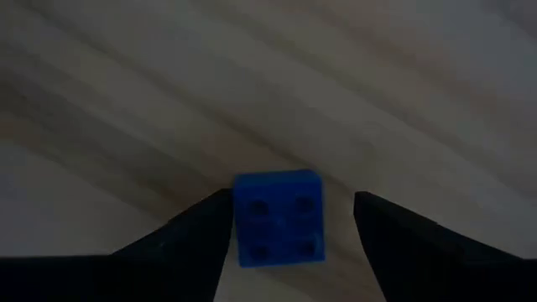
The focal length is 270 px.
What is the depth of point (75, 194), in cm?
11.3
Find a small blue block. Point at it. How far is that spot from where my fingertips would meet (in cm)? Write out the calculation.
Where the fingertips would meet: pixel (297, 199), depth: about 10.9 cm
Small blue block: pixel (277, 196), depth: about 9.6 cm
Ahead = object depth - fingertip depth = 9.6 - 10.9 = -1.3 cm
Right of the fingertips: about -0.8 cm
Down from the fingertips: about -0.3 cm
Distance = sqrt(ahead^2 + right^2 + down^2) = sqrt((-1.3)^2 + (-0.8)^2 + (-0.3)^2) = 1.6 cm
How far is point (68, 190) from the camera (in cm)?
11.3
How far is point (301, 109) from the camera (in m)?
0.113
